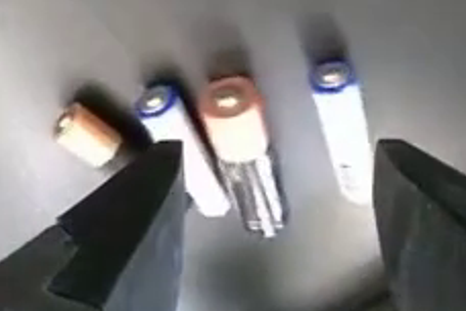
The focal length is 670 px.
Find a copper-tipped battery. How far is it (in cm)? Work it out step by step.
Pixel: (229, 103)
Opposite edges: (220, 164), (268, 152)
Apparent span = sqrt((268 - 220)^2 + (164 - 152)^2) = 49 px
Real span: about 1.2 cm
Distance = focal length * real span / apparent span = 670 * 1.2 / 49 = 16.4 cm
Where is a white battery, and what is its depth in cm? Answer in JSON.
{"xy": [160, 111], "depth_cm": 15.2}
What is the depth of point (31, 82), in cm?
15.9
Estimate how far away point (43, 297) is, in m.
0.060
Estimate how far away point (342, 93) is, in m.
0.151
